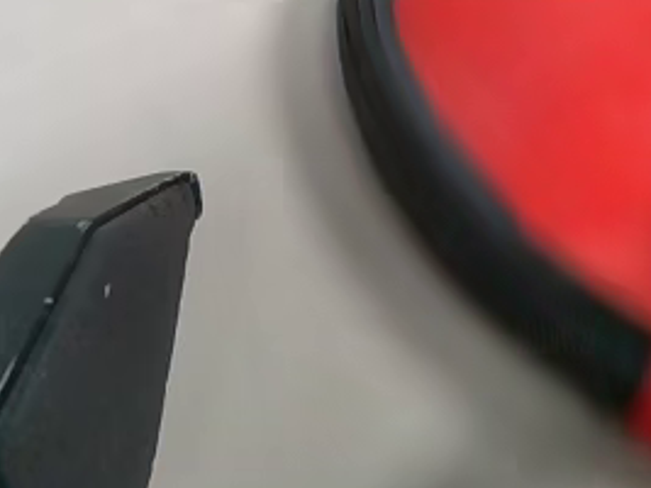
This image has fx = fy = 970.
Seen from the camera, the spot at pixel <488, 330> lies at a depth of 146mm.
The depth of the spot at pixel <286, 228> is 157mm.
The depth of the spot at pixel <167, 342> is 95mm.
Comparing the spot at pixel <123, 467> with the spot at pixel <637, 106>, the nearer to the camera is the spot at pixel <123, 467>.
